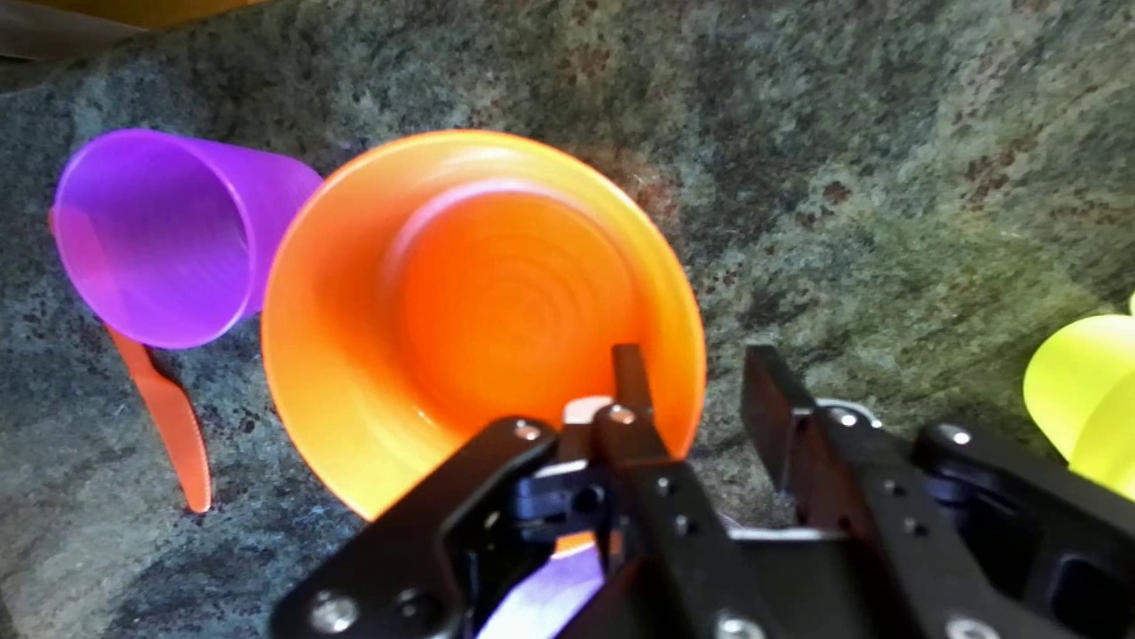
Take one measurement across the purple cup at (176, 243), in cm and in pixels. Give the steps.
Real span ≈ 7.8 cm
Endpoints: (156, 346), (198, 139)
Apparent span = √((198 - 156)² + (346 - 139)²) = 211 px
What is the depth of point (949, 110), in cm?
25.7
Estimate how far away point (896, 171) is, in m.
0.27
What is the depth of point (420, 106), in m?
0.29
